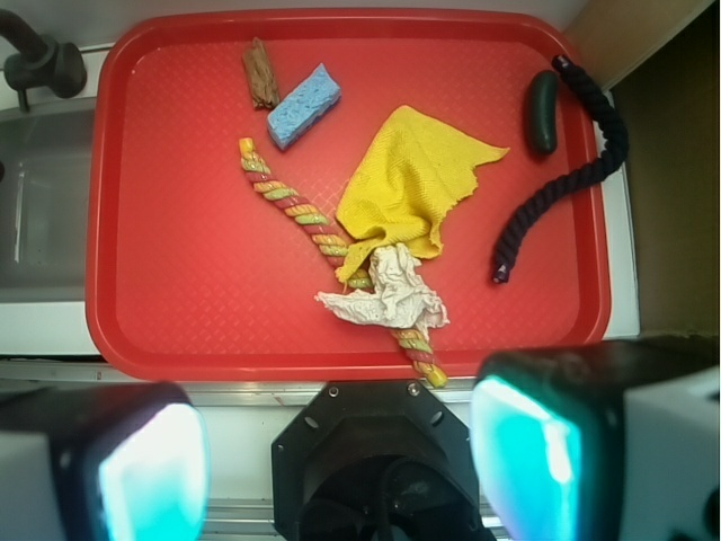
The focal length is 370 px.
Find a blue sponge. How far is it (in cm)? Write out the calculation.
Position in the image: (303, 104)
Edges: (271, 137), (332, 79)
Span in pixels = sqrt((332 - 271)^2 + (137 - 79)^2) = 84 px
True span: about 6.7 cm
Depth = focal length * true span / span in pixels = 370 * 6.7 / 84 = 29.5 cm
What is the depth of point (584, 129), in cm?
29.5
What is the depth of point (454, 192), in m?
0.290
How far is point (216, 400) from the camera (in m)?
0.280
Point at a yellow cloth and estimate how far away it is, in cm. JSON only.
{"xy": [417, 180], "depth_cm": 27.3}
